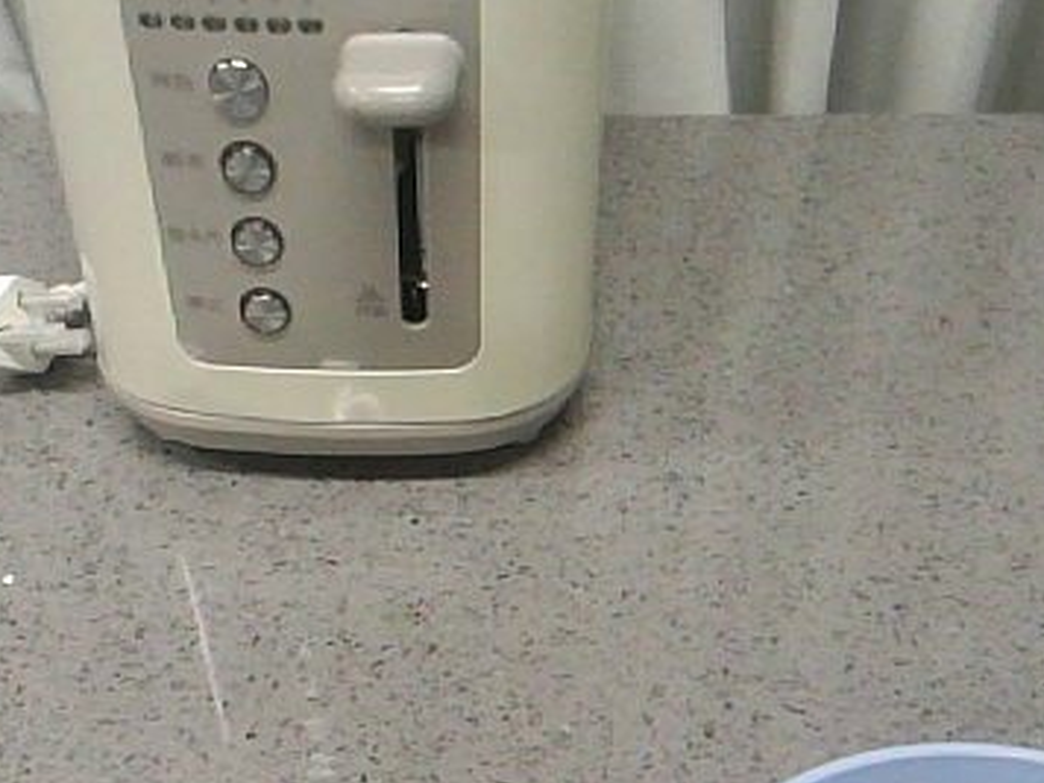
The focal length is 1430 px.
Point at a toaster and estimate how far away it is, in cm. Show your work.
Location: (329, 151)
Endpoints: (68, 200), (596, 200)
Size in the image = 596 - 68 = 528 px
Actual size ≈ 13.9 cm
Distance = focal length × actual size / size in the image = 1430 × 13.9 / 528 = 37.6 cm
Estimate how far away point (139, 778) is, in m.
0.351
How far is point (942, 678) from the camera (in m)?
0.377
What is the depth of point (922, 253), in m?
0.535
